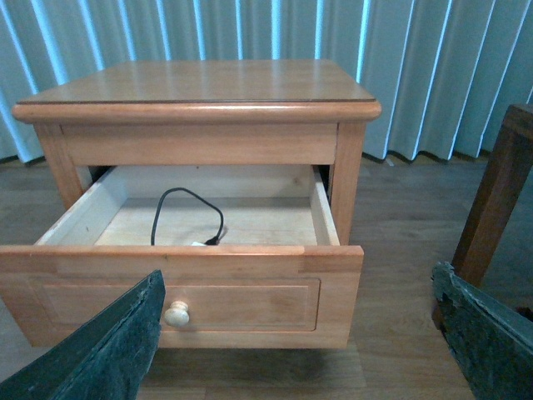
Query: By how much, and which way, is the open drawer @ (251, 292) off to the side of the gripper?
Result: 2.5cm left.
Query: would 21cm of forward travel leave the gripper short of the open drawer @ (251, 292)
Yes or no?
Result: No.
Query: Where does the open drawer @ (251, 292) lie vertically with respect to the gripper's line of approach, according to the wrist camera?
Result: 17.3cm down.
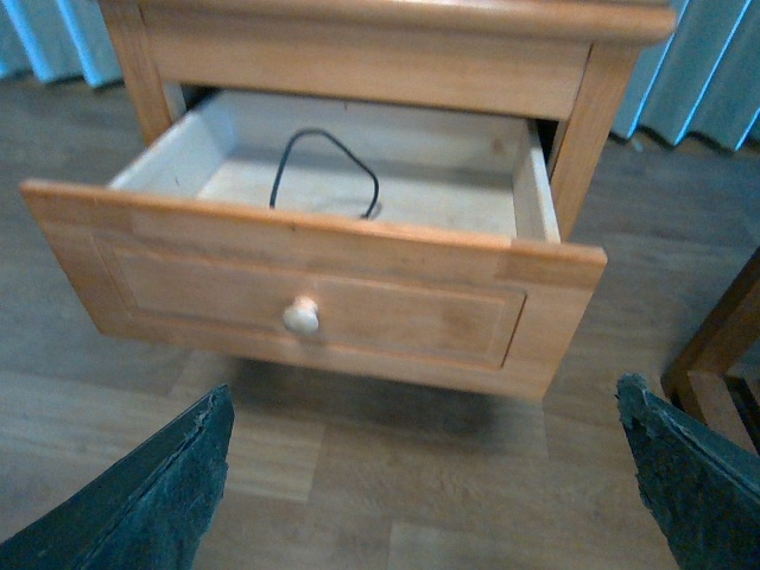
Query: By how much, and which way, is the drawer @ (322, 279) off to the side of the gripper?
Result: 4.7cm left.
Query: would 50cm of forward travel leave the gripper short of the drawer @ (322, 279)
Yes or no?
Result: No.
